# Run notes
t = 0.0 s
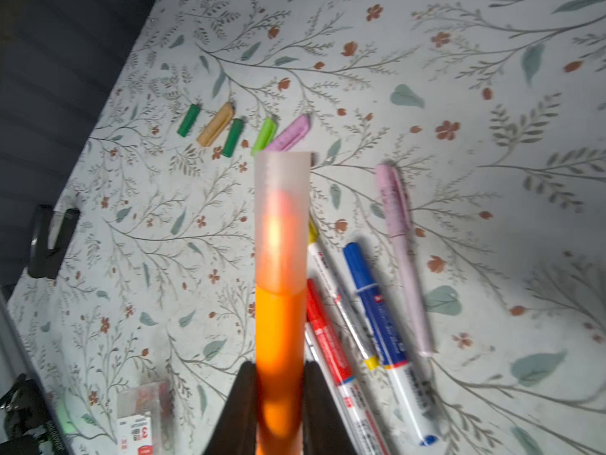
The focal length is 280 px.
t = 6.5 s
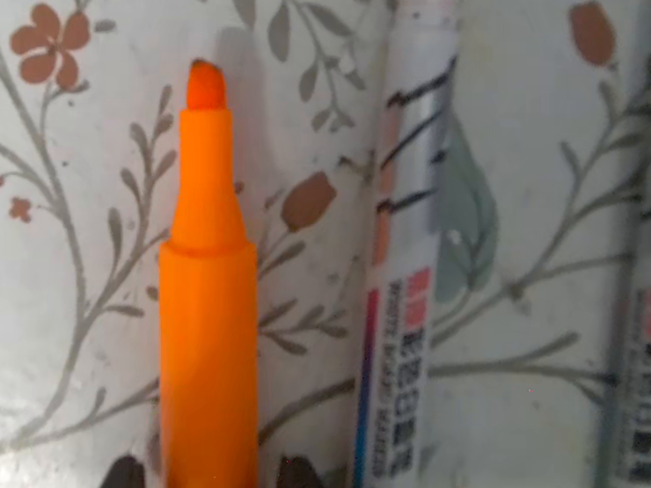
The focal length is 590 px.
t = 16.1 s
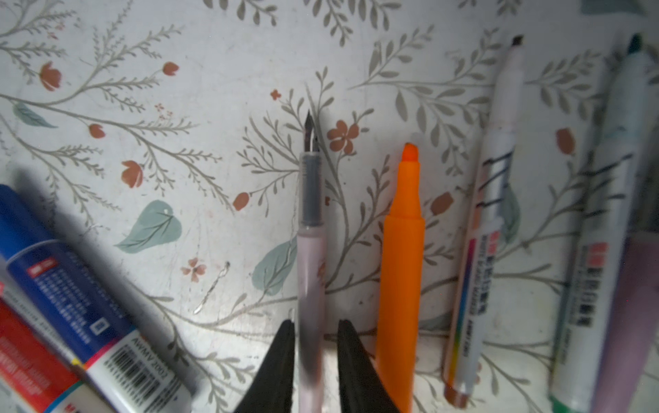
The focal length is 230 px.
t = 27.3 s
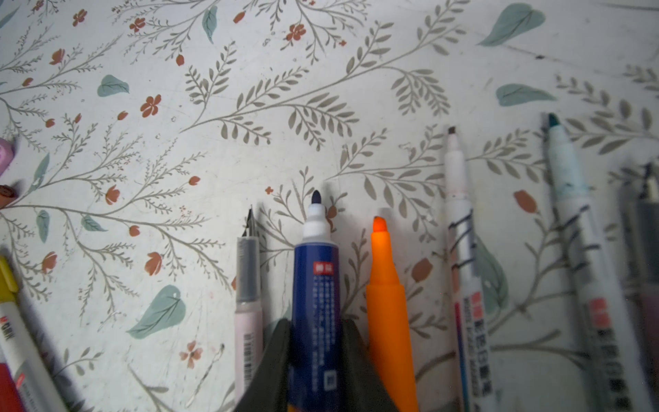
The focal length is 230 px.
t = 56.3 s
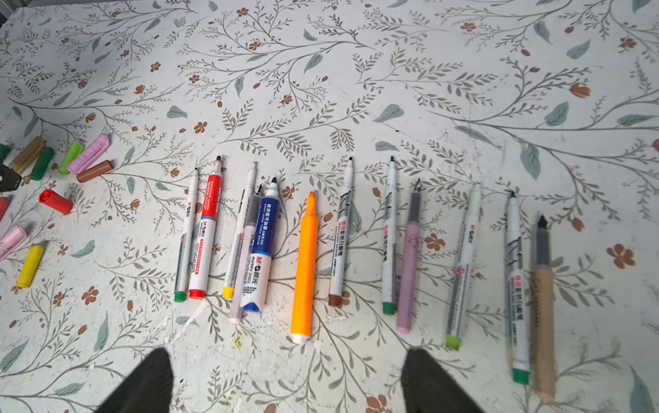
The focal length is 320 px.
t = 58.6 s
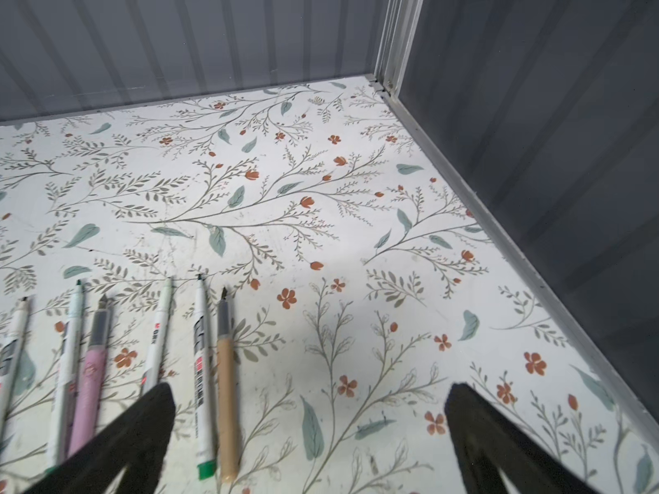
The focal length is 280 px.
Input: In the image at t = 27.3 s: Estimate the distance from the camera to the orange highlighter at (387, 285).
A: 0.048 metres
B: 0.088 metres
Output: B
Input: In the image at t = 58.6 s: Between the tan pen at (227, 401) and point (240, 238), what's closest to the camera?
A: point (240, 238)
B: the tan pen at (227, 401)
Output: B
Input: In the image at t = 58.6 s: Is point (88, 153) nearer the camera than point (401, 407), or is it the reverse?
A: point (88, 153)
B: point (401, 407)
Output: B
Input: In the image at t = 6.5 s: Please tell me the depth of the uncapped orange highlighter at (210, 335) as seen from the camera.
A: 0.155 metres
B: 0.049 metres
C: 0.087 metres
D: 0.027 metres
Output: C
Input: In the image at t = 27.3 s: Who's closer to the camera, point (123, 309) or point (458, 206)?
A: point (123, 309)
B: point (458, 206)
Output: B
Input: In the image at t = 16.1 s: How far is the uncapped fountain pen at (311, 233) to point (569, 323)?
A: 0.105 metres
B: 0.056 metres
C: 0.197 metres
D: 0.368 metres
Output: A
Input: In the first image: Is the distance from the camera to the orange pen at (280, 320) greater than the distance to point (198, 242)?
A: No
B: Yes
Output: A
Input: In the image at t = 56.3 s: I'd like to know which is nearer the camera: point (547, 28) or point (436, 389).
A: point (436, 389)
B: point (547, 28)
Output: A
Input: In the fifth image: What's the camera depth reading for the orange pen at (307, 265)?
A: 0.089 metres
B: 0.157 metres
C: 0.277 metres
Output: C
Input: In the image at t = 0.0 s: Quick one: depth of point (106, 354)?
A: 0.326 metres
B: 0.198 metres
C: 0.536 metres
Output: A
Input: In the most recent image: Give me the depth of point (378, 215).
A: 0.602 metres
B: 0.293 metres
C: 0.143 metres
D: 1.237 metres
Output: B
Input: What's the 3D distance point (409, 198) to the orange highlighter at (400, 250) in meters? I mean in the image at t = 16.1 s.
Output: 0.018 metres
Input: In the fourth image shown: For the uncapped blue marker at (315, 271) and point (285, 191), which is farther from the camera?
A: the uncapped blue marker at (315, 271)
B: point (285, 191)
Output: B
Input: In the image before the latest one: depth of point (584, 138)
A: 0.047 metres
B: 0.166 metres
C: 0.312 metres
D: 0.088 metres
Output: C
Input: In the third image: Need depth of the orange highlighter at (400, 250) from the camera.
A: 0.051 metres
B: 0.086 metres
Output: B
